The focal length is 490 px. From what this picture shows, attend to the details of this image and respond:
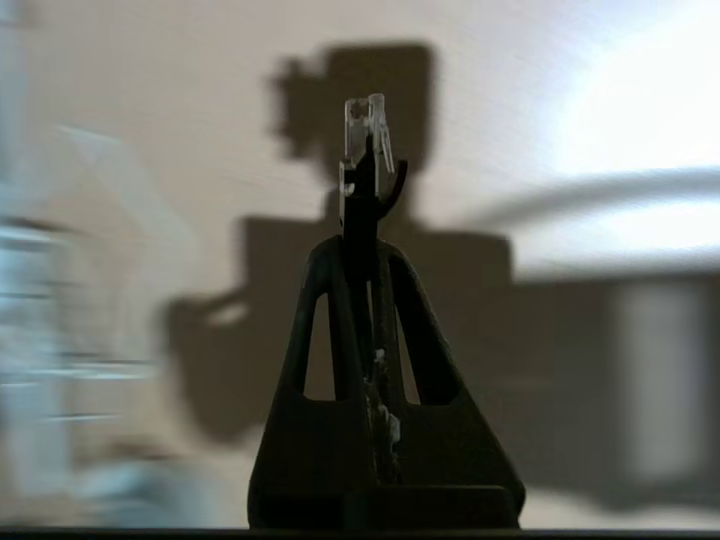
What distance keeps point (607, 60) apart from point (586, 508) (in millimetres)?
187

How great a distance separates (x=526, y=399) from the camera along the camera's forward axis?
22.3 cm

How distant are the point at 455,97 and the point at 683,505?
0.634 feet

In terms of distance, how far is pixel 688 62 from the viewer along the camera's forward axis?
17.6cm

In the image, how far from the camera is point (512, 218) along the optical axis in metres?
0.19

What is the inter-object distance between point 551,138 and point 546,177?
14 mm

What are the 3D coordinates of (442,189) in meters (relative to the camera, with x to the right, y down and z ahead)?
(0.031, -0.030, 0.188)

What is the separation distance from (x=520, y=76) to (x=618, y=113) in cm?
3.8

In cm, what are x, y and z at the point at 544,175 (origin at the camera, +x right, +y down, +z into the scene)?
(6.7, -3.5, 18.4)

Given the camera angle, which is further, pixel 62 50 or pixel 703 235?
pixel 62 50

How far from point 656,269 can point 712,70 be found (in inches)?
2.79

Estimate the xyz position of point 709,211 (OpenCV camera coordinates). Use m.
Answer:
(0.125, -0.021, 0.186)

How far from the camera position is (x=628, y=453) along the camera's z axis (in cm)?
21.6

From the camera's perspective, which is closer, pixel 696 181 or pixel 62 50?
pixel 696 181

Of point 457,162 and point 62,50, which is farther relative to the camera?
point 62,50

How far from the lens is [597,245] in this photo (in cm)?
19.8

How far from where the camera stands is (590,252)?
19.9 centimetres

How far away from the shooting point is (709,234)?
18.7cm

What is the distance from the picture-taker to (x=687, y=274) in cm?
19.3

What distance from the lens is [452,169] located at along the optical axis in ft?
0.61

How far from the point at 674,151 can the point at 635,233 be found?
0.104 ft
